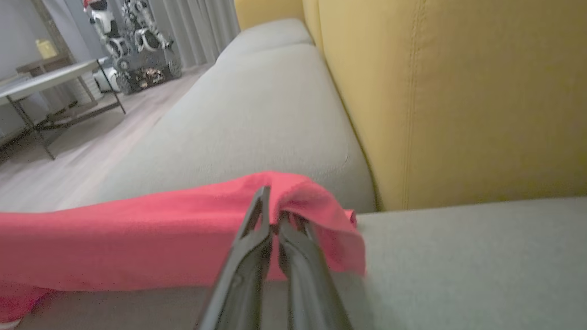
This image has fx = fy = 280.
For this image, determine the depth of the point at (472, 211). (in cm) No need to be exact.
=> Estimated at 32 cm.
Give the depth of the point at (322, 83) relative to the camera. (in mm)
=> 836 mm from the camera.
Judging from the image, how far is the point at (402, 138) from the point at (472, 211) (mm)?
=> Estimated: 129 mm.
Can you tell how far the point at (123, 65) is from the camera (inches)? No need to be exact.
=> I'd estimate 109 in.
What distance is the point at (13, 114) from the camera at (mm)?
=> 1967 mm or so.
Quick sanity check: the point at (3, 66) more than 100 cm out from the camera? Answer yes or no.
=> Yes.
